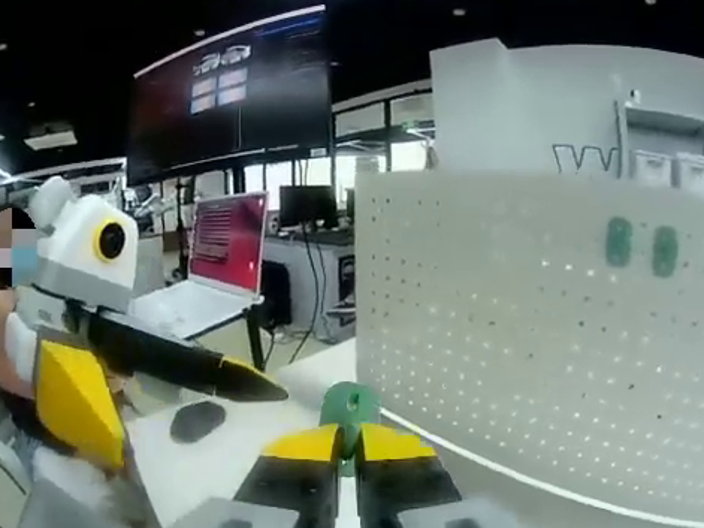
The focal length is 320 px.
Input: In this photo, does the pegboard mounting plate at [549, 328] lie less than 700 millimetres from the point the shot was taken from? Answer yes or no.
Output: Yes
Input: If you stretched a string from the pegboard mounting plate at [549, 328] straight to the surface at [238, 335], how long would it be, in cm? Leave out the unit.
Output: 237.9
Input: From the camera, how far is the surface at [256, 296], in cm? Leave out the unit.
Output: 68.8
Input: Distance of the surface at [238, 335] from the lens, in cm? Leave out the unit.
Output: 233.0
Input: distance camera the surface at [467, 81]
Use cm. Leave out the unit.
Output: 240.5
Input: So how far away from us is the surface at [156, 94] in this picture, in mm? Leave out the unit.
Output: 627
